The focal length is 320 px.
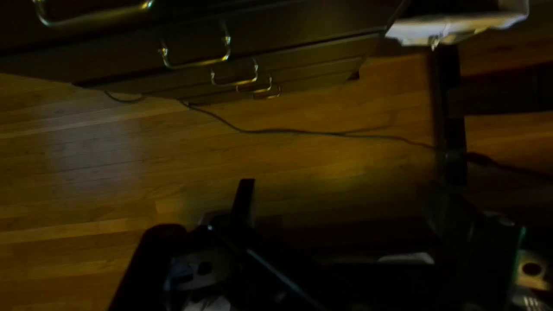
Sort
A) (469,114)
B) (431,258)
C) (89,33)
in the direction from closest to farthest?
(89,33) < (431,258) < (469,114)

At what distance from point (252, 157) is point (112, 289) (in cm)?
89.3

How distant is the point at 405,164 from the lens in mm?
1221

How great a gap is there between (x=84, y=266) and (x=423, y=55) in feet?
5.56

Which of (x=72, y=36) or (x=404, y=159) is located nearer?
(x=72, y=36)

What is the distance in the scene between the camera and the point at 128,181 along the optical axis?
4.506ft

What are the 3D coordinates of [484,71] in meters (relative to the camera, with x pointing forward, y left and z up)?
(1.150, -0.747, 0.309)

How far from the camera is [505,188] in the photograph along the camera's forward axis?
1.17 m

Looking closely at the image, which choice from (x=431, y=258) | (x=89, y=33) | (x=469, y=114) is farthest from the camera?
(x=469, y=114)

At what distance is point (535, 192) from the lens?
1.16 m

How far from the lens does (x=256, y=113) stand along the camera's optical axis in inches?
49.95

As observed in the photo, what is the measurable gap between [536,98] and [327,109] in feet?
2.25

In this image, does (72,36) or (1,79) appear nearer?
(72,36)

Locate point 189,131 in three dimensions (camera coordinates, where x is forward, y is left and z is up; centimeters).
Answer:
(131.1, 37.0, 10.6)

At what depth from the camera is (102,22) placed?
0.25 metres

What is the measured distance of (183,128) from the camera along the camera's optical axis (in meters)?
1.31

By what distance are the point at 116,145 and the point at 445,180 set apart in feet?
4.40

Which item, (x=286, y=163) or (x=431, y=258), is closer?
(x=431, y=258)

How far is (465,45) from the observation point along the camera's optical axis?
3.778ft

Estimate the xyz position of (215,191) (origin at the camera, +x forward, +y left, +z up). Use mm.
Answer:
(1323, 263, -148)

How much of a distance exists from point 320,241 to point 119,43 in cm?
112.0

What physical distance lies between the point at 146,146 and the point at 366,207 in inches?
37.05

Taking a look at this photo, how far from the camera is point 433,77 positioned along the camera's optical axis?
46.49 inches
